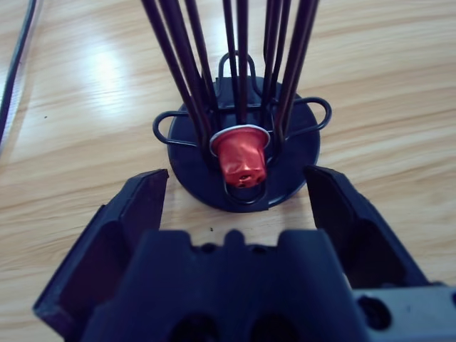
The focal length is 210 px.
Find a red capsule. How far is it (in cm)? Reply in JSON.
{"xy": [240, 159], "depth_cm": 11.2}
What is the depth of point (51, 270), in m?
0.14
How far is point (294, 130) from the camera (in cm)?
15.3
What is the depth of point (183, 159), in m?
0.15
